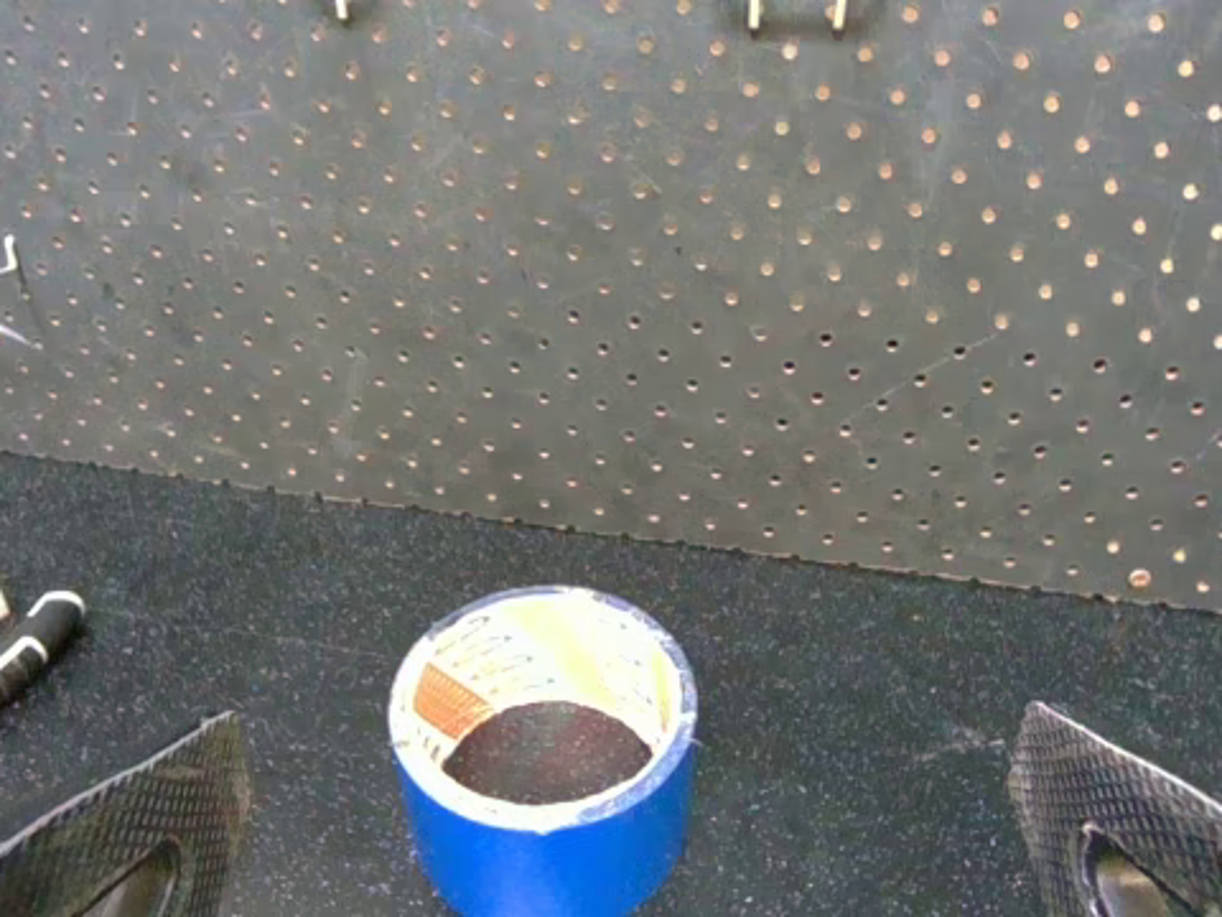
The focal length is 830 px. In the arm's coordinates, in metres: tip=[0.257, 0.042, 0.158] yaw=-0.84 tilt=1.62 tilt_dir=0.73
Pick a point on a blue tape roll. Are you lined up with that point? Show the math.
Blue tape roll: at (548, 750)
Spot straight below the gripper: below the picture
Gap right in the picture ≈ -0.034 m
Gap up in the picture ≈ 0.115 m
Picture right, in the arm's axes = (cos(yaw), sin(yaw)) = (cos(-0.84), sin(-0.84)) = (0.667, -0.745)
Picture up, in the arm's axes = (-sin(yaw), cos(yaw)) = (0.745, 0.667)
Move = gap right × picture right + gap up × picture up = -0.034 × (0.667, -0.745) + 0.115 × (0.745, 0.667) = (0.063, 0.102) m
Target = tip + move = (0.257, 0.042) + (0.063, 0.102) = (0.320, 0.144) m
Length of the move = √(0.063² + 0.102²) = 0.120 m
Lined up (within 0.02 m)? 0.120 ≥ 0.02, so no
